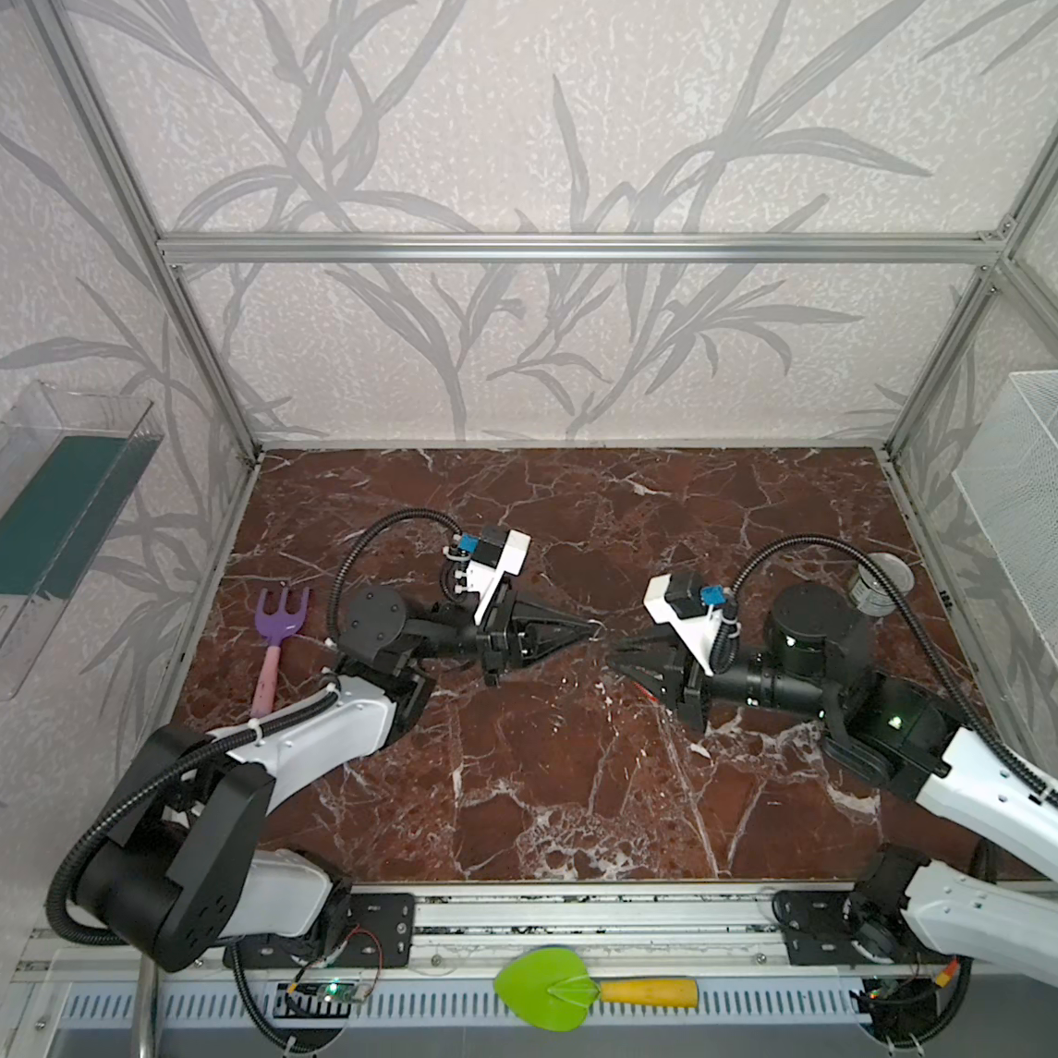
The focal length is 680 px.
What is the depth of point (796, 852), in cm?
81.1
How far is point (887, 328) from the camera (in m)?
1.108
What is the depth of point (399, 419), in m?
1.238
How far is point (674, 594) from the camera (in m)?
0.564
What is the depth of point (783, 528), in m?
1.144
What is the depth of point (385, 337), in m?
1.105
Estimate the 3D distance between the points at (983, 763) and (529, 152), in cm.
83.0
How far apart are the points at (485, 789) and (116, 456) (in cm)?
57.2
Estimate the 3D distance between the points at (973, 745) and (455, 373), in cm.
91.0
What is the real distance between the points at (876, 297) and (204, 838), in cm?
110.7
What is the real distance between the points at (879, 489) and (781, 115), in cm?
63.1
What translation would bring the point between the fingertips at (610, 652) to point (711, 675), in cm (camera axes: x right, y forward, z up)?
8.0, -7.6, -0.3
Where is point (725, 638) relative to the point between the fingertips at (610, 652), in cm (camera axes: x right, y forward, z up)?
8.7, -9.6, 3.3
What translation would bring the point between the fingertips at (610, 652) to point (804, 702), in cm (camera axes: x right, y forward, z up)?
15.3, -9.6, -2.1
